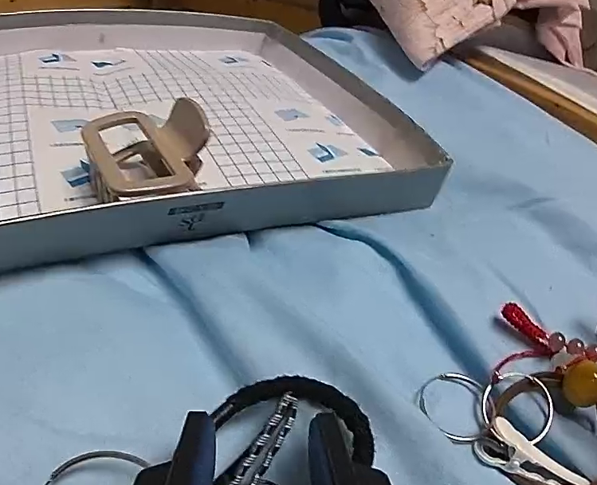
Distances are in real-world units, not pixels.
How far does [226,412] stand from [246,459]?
0.017 m

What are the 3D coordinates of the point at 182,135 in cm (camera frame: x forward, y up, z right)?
(21.2, 4.8, -5.1)

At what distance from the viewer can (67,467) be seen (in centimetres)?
11.5

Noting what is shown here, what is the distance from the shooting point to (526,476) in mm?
135

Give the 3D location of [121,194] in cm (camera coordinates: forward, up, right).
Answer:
(18.2, 2.0, -6.8)

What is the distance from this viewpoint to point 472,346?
182mm

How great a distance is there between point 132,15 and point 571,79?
488mm

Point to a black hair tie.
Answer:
(349, 418)

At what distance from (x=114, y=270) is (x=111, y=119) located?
0.075m

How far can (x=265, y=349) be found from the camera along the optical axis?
16.4cm

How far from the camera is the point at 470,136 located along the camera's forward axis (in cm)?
33.5

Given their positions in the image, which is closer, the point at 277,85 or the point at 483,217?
the point at 483,217

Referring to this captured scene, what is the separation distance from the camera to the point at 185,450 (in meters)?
0.094

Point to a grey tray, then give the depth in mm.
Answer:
[110,247], 184 mm

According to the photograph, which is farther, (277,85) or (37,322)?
(277,85)

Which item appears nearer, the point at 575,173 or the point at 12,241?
the point at 12,241

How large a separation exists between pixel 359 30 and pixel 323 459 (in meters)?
0.488

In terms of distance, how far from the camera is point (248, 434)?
13.3 centimetres

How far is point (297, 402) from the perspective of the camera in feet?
0.455

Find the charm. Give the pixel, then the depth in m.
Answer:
(584, 382), 0.155 m

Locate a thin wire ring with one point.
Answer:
(78, 470)

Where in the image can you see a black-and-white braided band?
[261,450]
